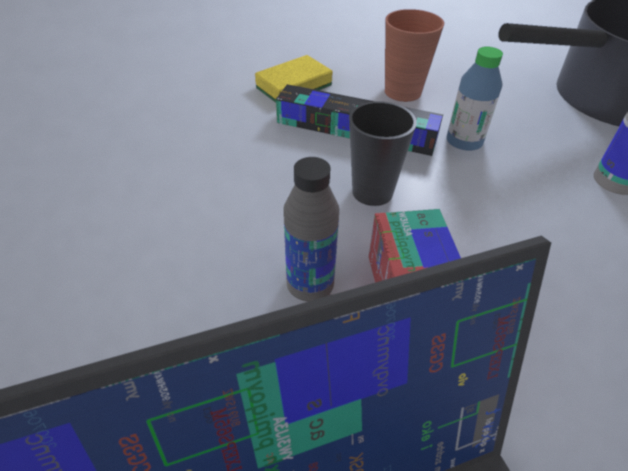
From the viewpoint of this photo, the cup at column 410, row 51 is sixty-seven centimetres away.
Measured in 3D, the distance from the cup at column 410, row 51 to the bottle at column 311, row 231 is thirty-nine centimetres.
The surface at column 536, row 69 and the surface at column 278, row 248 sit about fifty-eight centimetres from each other.
